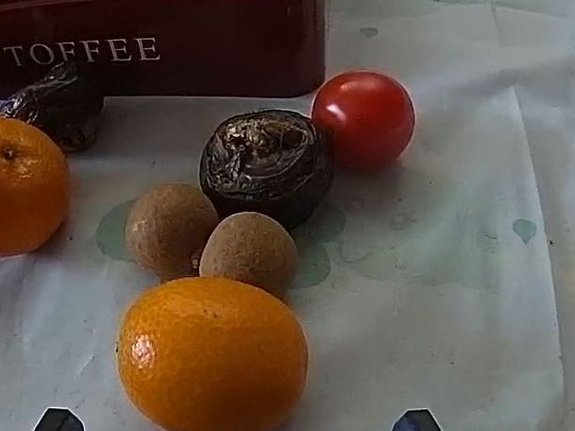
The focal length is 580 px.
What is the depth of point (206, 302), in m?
0.118
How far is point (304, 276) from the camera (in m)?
0.155
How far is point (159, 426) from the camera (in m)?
0.122
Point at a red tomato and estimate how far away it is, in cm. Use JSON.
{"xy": [363, 118], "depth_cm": 15.8}
